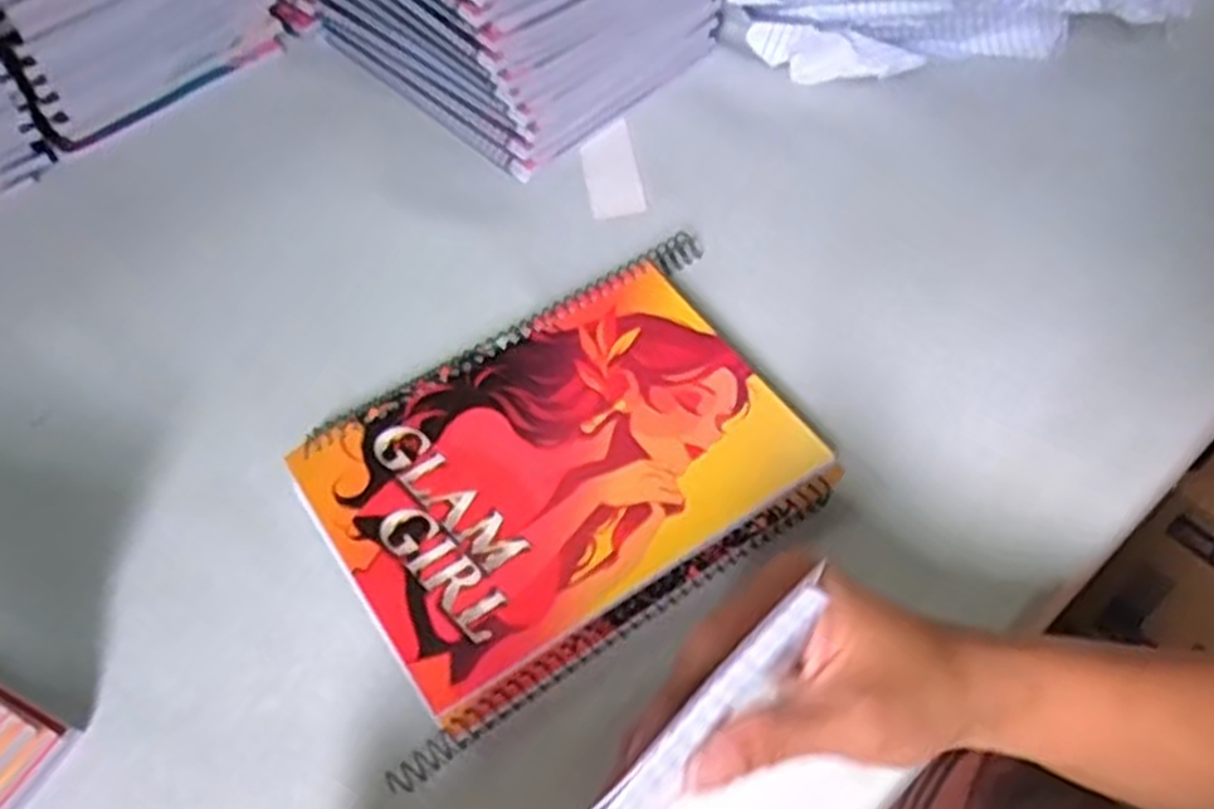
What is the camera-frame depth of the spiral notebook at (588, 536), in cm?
44.6
